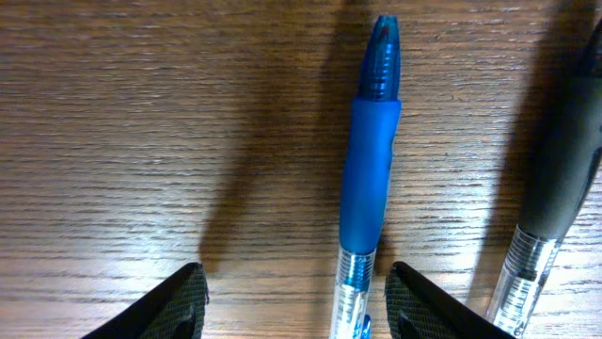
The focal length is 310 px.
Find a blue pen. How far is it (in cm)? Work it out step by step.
Location: (370, 179)
Endpoints: (342, 174), (390, 181)
Span in pixels = √((390 - 342)² + (181 - 174)²) = 49 px
Physical span ≈ 1.2 cm
Depth = focal length × physical span / span in pixels = 310 × 1.2 / 49 = 7.6 cm
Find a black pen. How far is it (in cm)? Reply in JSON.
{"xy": [555, 188], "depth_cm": 7.4}
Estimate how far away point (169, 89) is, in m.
0.076
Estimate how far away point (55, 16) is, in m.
0.070
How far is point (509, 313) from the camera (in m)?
0.094
